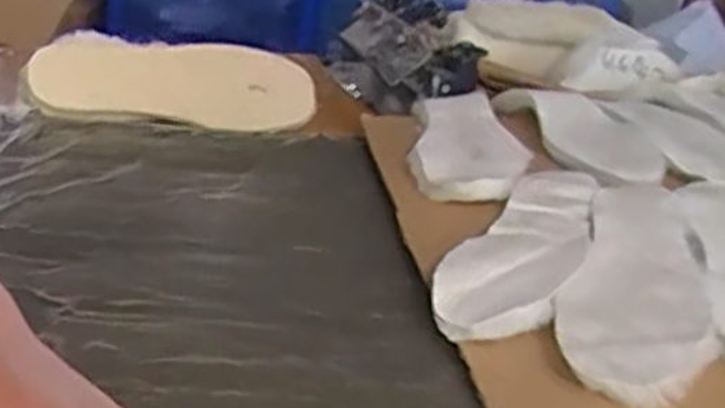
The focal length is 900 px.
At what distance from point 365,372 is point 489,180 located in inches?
9.91

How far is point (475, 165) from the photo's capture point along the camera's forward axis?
791 mm

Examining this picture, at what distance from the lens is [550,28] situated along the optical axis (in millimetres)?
1133

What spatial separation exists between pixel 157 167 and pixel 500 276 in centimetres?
31.6

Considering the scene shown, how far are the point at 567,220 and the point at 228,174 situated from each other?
298mm

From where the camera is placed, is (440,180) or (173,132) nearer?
(440,180)

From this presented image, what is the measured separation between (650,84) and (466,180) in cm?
48.2

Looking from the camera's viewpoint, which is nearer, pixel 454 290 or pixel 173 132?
pixel 454 290

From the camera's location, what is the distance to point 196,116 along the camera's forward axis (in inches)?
35.14

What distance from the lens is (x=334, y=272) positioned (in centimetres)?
67.3

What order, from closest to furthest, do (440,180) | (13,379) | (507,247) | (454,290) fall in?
(13,379), (454,290), (507,247), (440,180)

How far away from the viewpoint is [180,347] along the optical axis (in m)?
0.554

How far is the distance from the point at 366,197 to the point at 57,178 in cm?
26.0

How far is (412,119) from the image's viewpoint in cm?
90.5

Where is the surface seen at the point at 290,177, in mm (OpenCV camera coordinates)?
(-65, -24, 811)

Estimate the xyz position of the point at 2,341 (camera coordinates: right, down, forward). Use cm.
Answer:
(-11.7, 4.5, 29.0)

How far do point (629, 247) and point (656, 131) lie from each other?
0.256 m

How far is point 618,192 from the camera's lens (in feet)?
2.437

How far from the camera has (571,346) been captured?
1.816 ft

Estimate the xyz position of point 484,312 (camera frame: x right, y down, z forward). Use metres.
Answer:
(0.079, 0.070, 0.583)

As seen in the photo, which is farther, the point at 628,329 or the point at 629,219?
the point at 629,219

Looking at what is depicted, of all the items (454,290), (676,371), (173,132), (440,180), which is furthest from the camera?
(173,132)

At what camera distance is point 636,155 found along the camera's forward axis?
2.792ft
